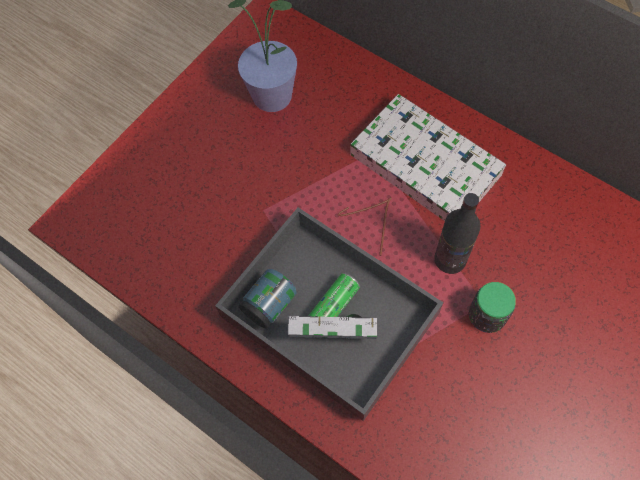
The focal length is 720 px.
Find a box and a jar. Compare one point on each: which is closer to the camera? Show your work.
Box: pixel (425, 157), depth ≈ 173.8 cm
Jar: pixel (492, 307), depth ≈ 151.9 cm
Comparison: 151.9 < 173.8
Closer: jar
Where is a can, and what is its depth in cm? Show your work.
Position in the image: (336, 297)
Edges: (322, 316), (352, 278)
Size in pixels = √((352 − 322)² + (316 − 278)²) = 48 px
Physical size ≈ 11.2 cm
Distance = focal length × physical size ÷ size in pixels = 720 × 11.2 ÷ 48 = 168.0 cm
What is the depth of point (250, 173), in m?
1.80
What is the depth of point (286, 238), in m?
1.70
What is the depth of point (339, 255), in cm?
169.2
